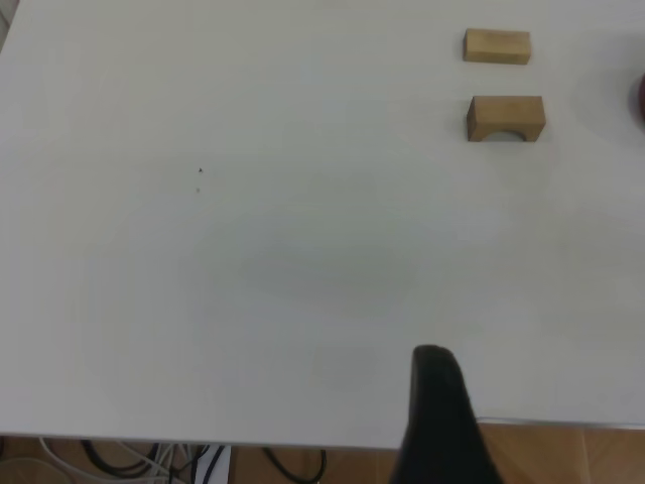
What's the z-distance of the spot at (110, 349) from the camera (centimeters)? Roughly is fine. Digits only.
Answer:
48
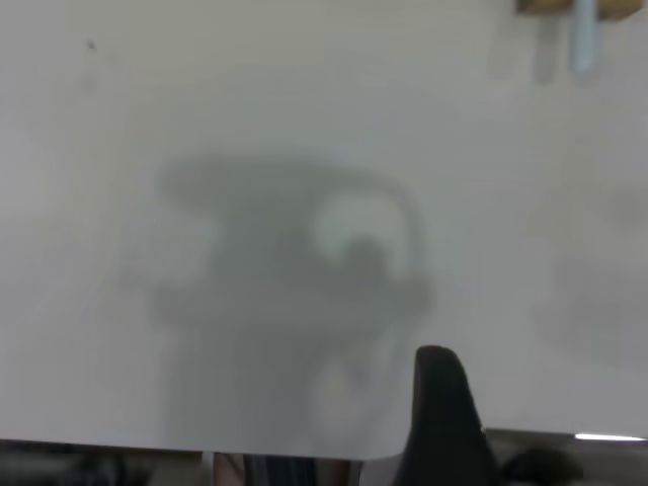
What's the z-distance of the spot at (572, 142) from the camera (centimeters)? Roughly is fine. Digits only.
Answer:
37
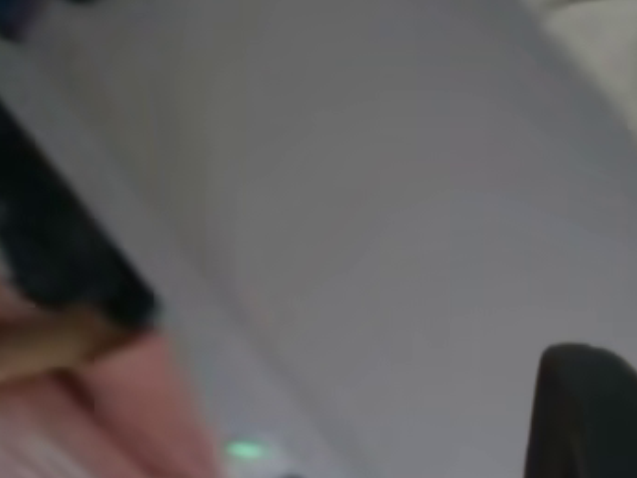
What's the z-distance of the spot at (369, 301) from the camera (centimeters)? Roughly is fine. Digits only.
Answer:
140
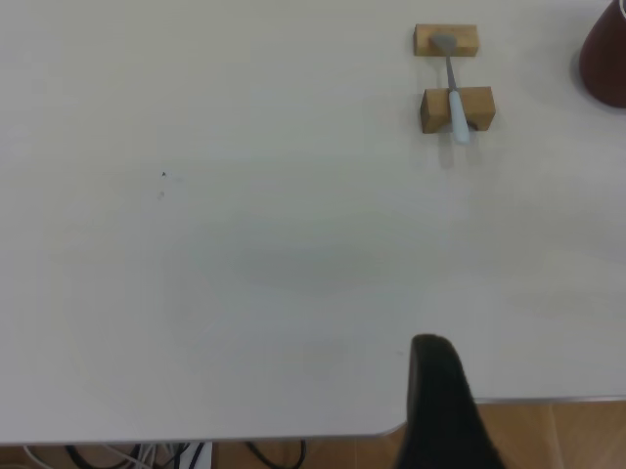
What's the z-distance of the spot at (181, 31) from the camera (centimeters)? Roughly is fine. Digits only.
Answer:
62
